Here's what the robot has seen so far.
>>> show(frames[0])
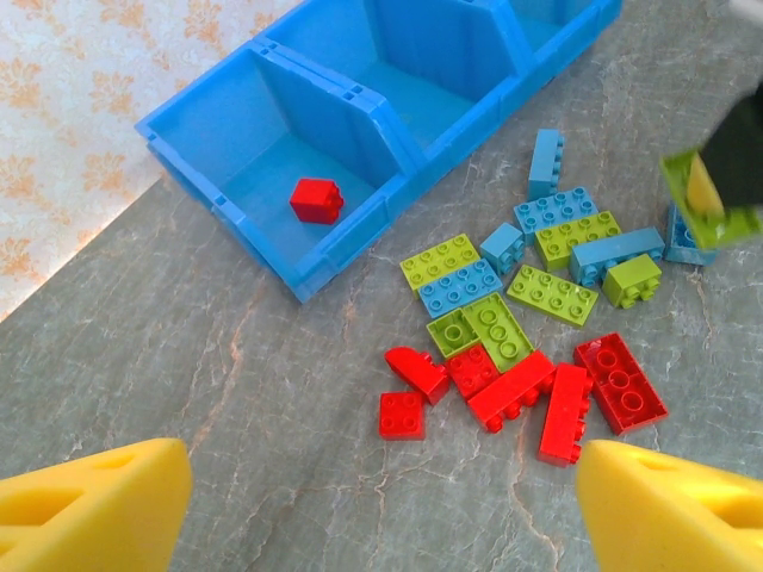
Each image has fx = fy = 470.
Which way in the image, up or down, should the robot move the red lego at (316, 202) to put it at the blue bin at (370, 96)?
Up.
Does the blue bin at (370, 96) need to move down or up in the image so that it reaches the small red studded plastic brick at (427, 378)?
Down.
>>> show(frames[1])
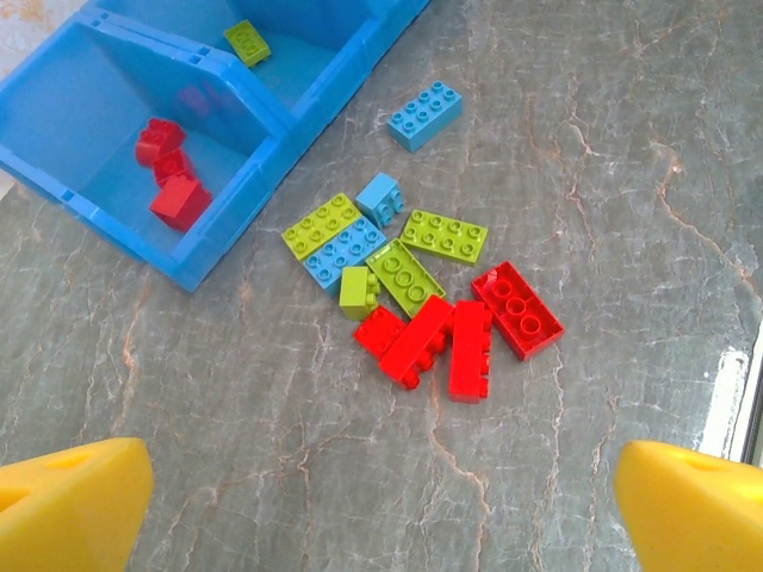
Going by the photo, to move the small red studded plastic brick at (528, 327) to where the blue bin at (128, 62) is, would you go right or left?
Left.
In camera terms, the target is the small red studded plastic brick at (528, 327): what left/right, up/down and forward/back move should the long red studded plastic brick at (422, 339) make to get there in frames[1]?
Right: 7.3 centimeters, up: 0.8 centimeters, forward: 0.6 centimeters.
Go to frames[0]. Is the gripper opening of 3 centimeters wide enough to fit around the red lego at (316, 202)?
Nope.
